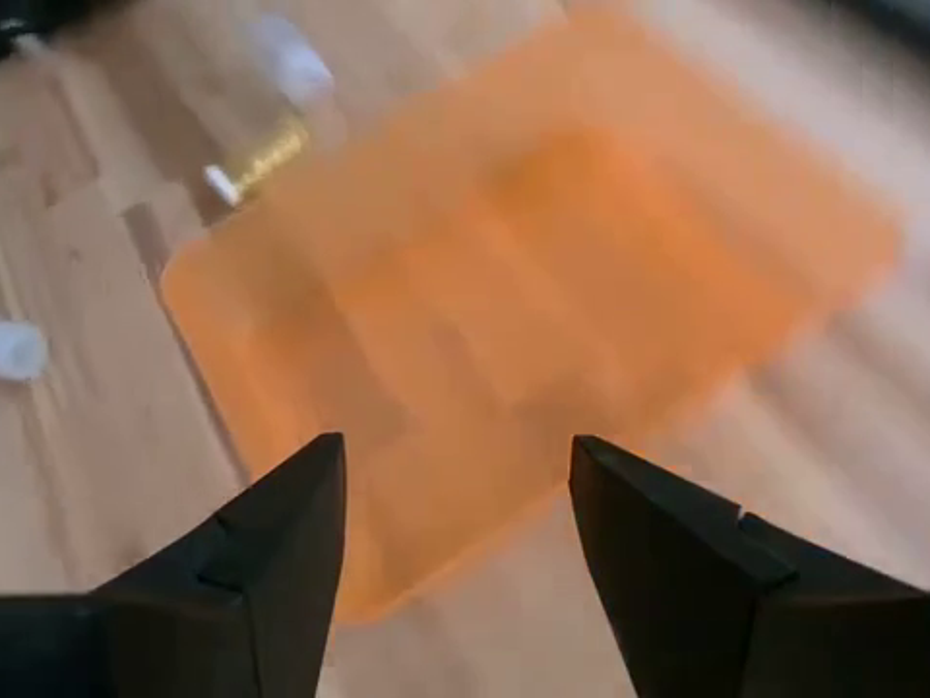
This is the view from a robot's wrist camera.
I need to move sideways to line up with the white cap at (6, 342), and the move is 23 centimetres left.
Looking through the camera, the white cap at (6, 342) is about 34 centimetres away.
